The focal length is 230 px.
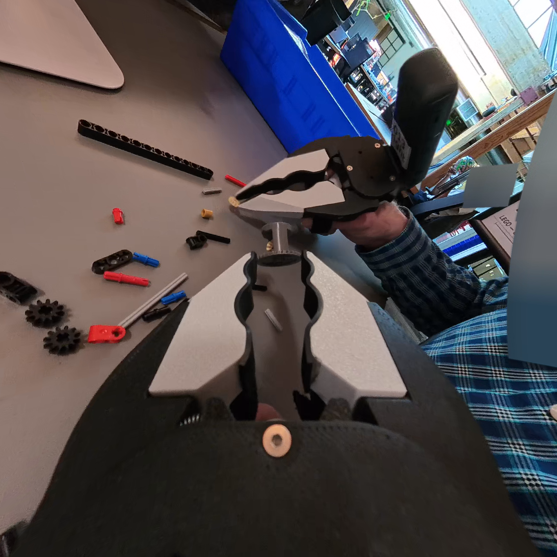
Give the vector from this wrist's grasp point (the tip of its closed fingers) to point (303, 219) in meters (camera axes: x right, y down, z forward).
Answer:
(0.026, -0.046, 0.094)

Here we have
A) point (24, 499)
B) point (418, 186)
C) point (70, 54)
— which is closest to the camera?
point (24, 499)

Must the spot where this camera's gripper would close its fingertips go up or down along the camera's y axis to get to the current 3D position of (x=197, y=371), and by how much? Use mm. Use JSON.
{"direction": "down", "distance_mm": 42}

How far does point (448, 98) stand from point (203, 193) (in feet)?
0.655

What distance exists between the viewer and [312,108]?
13.62 inches

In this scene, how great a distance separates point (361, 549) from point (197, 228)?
0.668 feet

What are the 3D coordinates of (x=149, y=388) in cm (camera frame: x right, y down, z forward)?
(-3.5, 3.0, 6.3)

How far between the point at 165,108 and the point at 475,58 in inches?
277.18

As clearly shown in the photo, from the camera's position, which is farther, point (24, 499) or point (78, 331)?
point (78, 331)

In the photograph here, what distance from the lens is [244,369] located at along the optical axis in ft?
0.236

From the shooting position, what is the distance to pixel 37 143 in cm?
14.7

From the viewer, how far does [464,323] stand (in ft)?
0.940

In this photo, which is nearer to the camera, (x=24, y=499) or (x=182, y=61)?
(x=24, y=499)

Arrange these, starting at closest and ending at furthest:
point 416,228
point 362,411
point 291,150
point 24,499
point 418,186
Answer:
1. point 362,411
2. point 24,499
3. point 416,228
4. point 291,150
5. point 418,186

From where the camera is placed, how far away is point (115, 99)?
203 millimetres

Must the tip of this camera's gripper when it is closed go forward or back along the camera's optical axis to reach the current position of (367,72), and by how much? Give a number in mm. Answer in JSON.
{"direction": "forward", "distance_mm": 4275}

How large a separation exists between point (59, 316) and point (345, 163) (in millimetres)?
245

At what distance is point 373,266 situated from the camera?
13.33 inches

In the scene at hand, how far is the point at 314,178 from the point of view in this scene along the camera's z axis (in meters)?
0.237

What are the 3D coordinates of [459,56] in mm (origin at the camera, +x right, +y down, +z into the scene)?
(3511, -4317, 4543)

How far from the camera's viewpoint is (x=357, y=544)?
0.122 feet

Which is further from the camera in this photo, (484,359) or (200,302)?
(484,359)

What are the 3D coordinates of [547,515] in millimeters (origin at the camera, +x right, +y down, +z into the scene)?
(153, 135, 133)

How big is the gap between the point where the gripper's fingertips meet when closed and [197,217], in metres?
0.099

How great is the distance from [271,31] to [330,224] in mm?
309

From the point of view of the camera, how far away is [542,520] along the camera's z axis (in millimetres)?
133

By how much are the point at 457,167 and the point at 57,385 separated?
4201 millimetres
